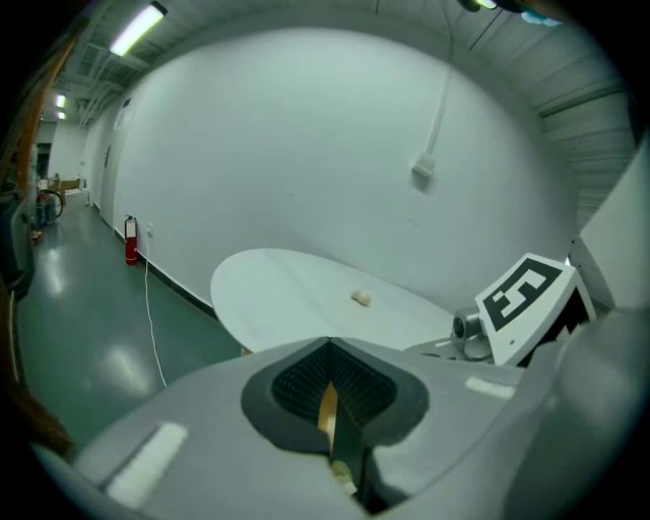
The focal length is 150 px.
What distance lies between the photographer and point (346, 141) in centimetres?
58.9

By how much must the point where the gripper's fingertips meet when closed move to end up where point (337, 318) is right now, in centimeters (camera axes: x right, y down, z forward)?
(1.5, 7.1, 21.2)

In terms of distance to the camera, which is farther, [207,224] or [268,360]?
[207,224]

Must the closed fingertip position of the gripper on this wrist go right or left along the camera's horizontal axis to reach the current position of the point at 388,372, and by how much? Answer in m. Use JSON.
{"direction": "right", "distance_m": 0.020}

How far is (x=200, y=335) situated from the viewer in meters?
0.777

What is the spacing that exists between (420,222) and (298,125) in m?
0.756

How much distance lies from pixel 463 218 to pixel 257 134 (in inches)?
44.94

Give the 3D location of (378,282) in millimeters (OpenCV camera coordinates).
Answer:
(232, 96, 667)

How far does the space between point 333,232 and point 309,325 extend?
1.690 ft

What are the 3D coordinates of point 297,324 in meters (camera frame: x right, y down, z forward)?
(-0.053, 0.113, 0.259)

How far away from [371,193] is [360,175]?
97mm

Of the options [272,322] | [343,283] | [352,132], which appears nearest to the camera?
[272,322]

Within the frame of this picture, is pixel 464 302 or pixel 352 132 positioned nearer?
pixel 352 132

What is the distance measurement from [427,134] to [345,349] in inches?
36.41

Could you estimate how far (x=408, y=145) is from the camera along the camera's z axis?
0.560 m

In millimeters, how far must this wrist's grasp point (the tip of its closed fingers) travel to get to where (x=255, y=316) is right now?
185

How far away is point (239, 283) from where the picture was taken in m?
0.297

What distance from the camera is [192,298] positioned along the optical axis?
3.010ft

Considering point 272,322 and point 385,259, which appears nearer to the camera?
point 272,322

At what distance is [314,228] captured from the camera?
0.715 m

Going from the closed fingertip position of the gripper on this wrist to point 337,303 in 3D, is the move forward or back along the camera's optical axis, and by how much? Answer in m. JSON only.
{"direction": "forward", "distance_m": 0.271}

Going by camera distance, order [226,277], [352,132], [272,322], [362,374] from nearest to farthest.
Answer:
[362,374] → [272,322] → [226,277] → [352,132]

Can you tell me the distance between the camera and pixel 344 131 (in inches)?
22.67

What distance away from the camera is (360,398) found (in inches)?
2.73

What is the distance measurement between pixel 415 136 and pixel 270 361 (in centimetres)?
91.5

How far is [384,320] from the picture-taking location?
1.240 feet

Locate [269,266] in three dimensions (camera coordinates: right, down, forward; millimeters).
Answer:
(-165, 14, 424)
